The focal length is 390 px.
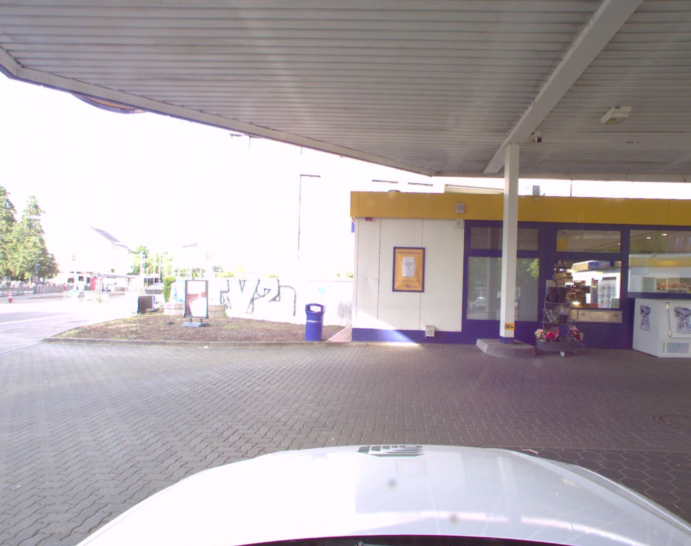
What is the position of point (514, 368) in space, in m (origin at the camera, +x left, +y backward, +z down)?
(-3.00, -6.58, 1.66)

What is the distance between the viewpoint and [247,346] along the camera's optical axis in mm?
9717

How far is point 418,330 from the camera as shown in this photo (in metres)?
9.19

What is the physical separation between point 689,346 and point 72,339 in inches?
599

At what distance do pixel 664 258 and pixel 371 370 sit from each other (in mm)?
12784

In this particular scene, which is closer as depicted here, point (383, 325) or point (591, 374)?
point (591, 374)

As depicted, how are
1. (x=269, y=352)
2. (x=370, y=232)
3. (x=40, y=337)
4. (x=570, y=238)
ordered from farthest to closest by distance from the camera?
(x=40, y=337) > (x=570, y=238) > (x=370, y=232) > (x=269, y=352)

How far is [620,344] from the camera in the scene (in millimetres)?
8506

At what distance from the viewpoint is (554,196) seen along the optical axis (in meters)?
8.77

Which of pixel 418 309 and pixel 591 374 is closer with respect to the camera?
pixel 591 374

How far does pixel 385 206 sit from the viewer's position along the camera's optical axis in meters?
9.34

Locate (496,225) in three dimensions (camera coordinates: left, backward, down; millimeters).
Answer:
(-3608, -9037, -1110)

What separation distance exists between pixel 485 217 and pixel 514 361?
3.45 m

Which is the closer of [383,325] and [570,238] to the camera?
[383,325]

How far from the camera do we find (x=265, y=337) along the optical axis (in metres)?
10.6

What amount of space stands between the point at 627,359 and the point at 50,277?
278 feet

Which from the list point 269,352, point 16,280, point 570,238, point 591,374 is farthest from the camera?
point 16,280

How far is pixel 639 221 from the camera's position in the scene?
847 cm

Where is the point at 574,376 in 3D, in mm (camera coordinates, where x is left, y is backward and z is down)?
(-3814, -6078, 1684)

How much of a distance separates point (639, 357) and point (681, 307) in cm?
134

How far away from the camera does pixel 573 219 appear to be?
28.6 feet

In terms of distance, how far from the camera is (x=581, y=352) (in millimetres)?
7949

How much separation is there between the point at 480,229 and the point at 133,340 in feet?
30.7
